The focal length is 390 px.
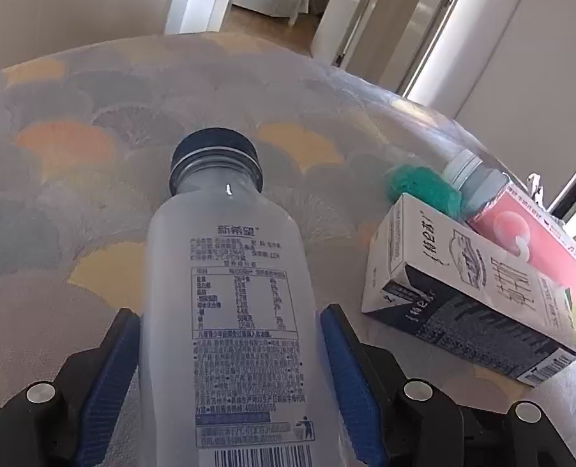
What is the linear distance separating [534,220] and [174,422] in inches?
9.94

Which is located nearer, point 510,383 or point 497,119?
point 510,383

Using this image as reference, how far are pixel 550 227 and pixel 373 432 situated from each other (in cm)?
22.9

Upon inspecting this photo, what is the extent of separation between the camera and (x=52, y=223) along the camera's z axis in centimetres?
14.2

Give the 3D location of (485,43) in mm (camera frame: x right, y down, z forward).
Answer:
(614, -550, 971)

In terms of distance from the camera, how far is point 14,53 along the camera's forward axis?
1.316 feet

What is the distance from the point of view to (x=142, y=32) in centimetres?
88.4

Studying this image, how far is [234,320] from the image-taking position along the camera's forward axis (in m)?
0.097

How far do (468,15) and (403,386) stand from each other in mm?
1174

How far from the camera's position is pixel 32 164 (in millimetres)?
157

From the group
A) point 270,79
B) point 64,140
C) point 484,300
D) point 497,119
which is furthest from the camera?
point 497,119

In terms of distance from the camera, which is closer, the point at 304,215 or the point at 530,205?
the point at 304,215

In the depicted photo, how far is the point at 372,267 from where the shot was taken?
0.609ft

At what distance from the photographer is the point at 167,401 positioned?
0.267 feet

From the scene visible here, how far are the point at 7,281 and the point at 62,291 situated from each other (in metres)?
0.023

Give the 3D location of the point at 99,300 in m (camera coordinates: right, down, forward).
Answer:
(-0.068, 0.026, 0.131)

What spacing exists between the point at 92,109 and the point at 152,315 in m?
0.160

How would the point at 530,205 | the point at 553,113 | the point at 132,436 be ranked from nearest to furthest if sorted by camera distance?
the point at 132,436, the point at 530,205, the point at 553,113

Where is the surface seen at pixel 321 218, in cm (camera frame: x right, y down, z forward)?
(1.8, -0.8, 21.1)

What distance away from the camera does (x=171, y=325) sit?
3.71 inches

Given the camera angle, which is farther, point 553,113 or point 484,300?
point 553,113

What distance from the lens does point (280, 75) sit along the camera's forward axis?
31.8 cm

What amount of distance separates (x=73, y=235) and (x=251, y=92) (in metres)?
0.183
